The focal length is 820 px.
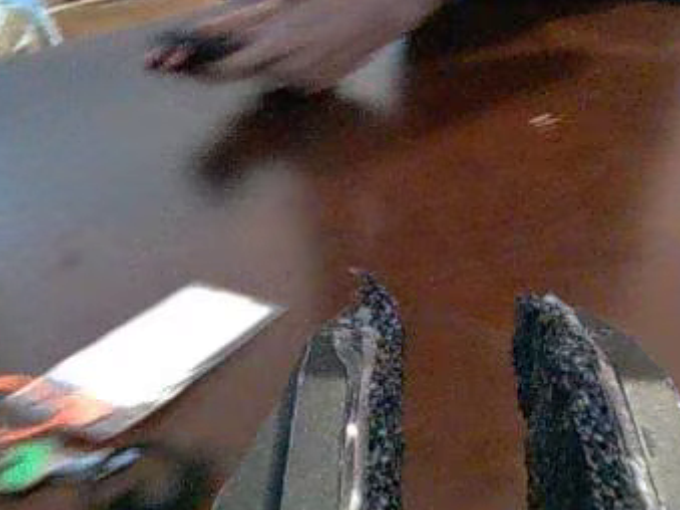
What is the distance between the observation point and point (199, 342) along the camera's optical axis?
32.7cm

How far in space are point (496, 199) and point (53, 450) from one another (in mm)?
239

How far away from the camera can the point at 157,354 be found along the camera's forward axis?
12.81 inches

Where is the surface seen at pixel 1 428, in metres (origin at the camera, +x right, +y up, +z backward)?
(-0.121, -0.062, -0.295)

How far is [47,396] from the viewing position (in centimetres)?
31.1

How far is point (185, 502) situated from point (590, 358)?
0.183 m

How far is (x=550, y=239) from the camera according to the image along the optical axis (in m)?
0.361

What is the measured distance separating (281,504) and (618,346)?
4.2cm

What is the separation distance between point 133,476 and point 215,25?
1.320 ft

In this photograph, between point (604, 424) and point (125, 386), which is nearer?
point (604, 424)

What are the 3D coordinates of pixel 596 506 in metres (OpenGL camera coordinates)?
(0.023, -0.023, -0.072)

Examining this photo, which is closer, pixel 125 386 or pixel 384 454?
pixel 384 454

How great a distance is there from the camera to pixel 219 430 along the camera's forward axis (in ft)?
0.893

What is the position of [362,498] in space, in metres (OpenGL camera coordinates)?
(0.002, -0.022, -0.074)

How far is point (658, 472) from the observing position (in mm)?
73

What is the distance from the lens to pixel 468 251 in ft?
1.190

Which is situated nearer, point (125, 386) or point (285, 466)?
point (285, 466)

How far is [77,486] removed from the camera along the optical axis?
10.27 inches

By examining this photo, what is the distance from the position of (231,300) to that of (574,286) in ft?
0.481

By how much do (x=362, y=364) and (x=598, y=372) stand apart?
2.6cm

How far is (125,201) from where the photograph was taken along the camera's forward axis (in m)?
0.480
